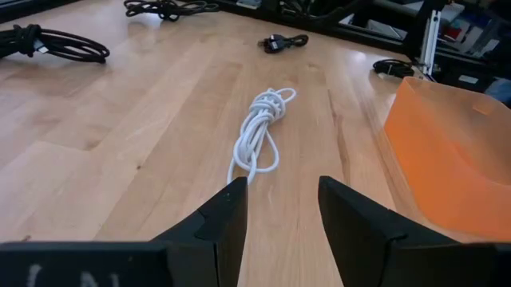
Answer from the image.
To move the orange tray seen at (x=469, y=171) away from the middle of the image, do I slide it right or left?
right
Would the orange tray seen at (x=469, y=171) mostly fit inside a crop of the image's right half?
yes
